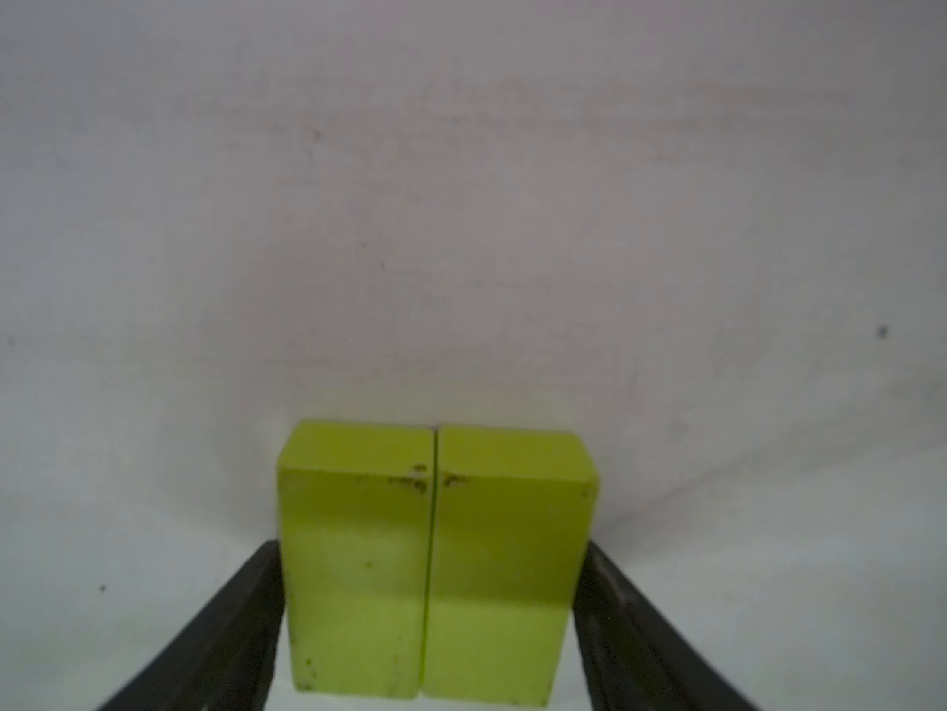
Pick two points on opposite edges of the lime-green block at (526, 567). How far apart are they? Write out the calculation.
Physical size ≈ 2.9 cm
Endpoints: (432, 561), (579, 571)
Size in the image = sqrt((579 - 432)^2 + (571 - 561)^2) = 147 px
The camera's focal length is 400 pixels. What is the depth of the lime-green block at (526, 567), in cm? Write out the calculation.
Depth = focal length * physical size / size in the image = 400 * 2.9 / 147 = 7.9 cm
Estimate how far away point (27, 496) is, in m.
0.096
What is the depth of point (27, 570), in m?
0.104
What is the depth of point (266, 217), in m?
0.072
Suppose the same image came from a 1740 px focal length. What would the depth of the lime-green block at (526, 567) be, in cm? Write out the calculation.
Depth = focal length * physical size / size in the image = 1740 * 2.9 / 147 = 34.3 cm
